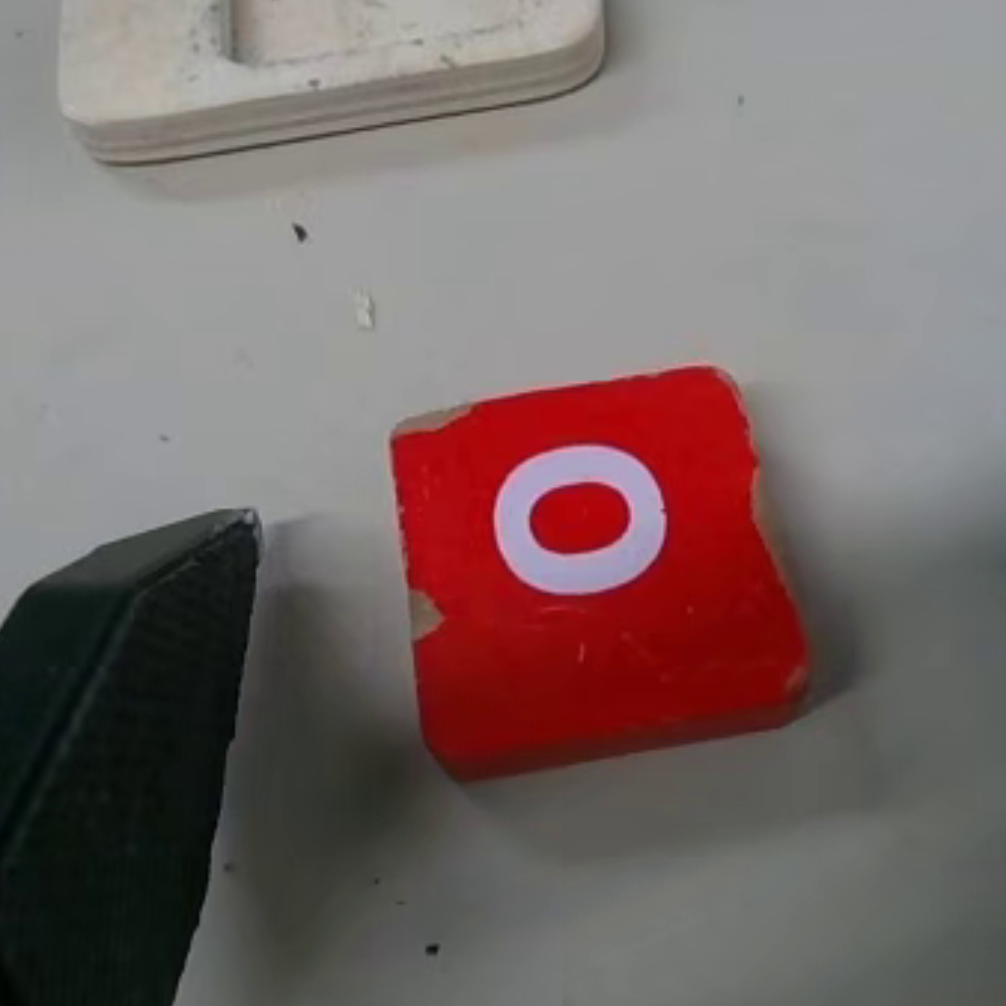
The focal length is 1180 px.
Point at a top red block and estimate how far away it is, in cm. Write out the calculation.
Position in the image: (599, 593)
Opposite edges: (561, 390), (625, 750)
Size in pixels = √((625 − 561)² + (750 − 390)²) = 366 px
Real size ≈ 3.3 cm
Distance = focal length × real size / size in pixels = 1180 × 3.3 / 366 = 10.6 cm
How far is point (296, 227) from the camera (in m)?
0.135
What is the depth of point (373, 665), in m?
0.110
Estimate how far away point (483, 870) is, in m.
0.100
